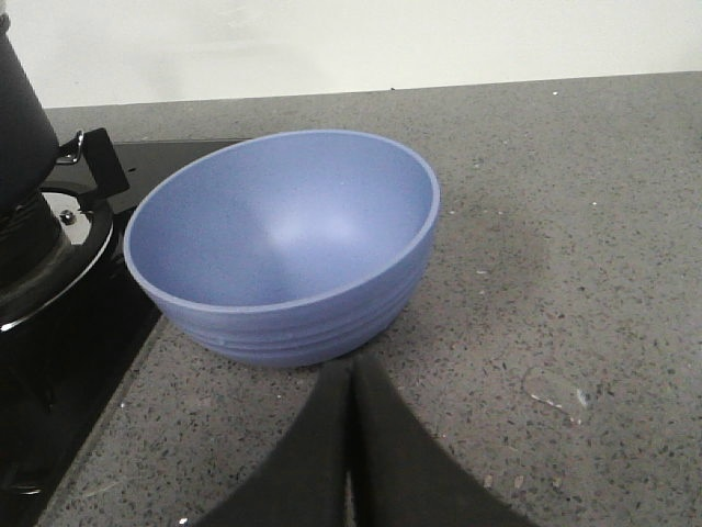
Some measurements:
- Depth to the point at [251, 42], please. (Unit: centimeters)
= 52.1
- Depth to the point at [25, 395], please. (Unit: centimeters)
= 27.6
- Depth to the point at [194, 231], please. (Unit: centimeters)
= 29.8
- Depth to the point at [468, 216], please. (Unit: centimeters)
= 35.2
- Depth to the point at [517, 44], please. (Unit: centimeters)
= 49.9
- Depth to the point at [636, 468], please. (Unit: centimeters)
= 21.1
